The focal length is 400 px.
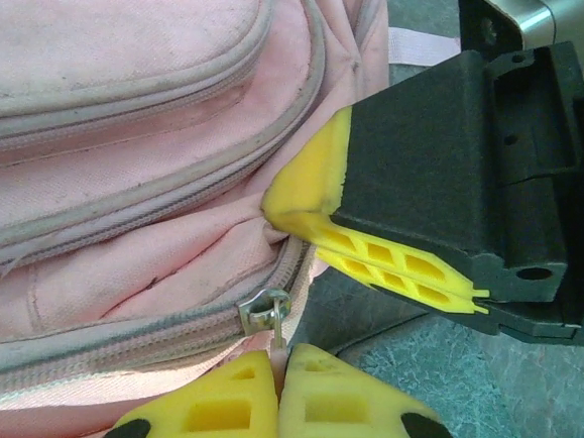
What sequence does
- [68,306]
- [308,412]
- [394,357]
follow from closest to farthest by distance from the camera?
[308,412]
[68,306]
[394,357]

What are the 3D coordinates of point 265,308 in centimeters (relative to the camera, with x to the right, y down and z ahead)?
(-0.7, 2.3, 10.1)

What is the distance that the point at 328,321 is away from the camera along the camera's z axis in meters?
0.189

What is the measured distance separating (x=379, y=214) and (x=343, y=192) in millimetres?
12

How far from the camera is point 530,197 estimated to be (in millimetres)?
80

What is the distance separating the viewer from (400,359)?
157 millimetres

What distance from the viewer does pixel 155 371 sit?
0.101 m

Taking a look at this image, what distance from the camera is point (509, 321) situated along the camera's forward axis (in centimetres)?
9.4

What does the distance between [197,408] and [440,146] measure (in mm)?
72

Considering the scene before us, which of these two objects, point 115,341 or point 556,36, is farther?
point 556,36

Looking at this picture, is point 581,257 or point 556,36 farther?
point 556,36

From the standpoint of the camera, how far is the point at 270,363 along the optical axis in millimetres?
82

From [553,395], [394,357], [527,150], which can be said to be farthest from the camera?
[553,395]

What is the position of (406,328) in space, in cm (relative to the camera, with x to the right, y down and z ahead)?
(4.8, 4.6, 16.7)

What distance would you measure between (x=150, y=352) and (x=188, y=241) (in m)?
0.031

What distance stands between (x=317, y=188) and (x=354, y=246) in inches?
0.73

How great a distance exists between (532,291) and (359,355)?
0.286 feet

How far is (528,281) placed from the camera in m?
0.079

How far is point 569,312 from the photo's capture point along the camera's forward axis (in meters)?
0.086

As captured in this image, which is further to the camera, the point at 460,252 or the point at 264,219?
the point at 264,219

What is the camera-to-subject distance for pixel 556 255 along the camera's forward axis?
0.073 metres

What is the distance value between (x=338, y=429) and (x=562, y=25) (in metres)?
0.129

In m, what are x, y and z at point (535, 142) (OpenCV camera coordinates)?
(0.053, -0.017, 0.087)
